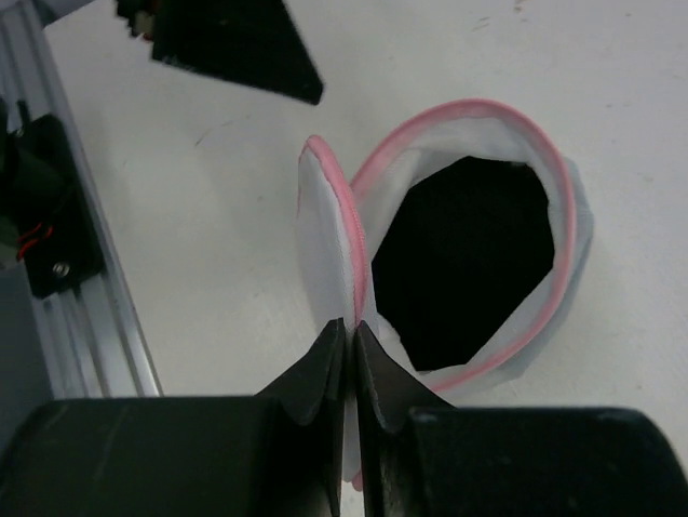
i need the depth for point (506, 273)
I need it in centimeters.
32.2 centimeters
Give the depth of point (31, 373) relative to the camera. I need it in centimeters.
38.2 centimeters
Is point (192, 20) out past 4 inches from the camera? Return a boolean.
True
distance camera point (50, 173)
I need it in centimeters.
40.0 centimeters
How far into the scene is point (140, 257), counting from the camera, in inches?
15.7 inches
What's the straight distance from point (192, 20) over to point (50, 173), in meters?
0.298 meters
